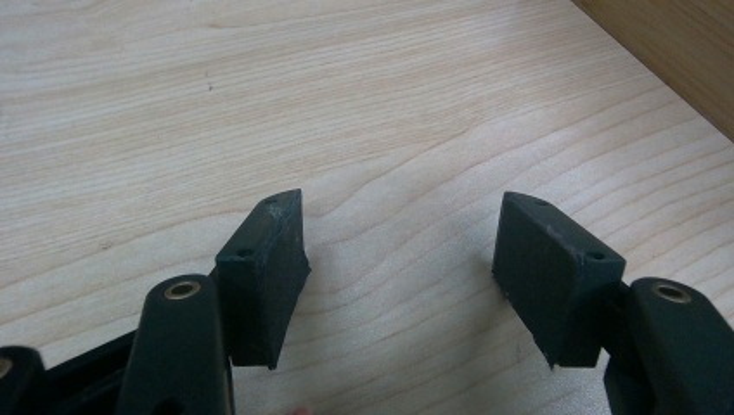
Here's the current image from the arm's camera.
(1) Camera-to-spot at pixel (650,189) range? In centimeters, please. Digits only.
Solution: 11.8
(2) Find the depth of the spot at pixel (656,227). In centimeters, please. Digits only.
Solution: 11.2
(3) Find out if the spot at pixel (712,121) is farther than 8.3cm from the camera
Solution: Yes.
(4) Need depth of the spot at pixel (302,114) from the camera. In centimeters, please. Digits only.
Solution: 13.8
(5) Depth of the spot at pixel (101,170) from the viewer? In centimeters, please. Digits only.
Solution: 12.9
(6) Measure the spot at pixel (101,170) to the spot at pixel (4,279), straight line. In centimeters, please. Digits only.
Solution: 4.2
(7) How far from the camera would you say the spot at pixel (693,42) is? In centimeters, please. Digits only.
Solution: 12.8
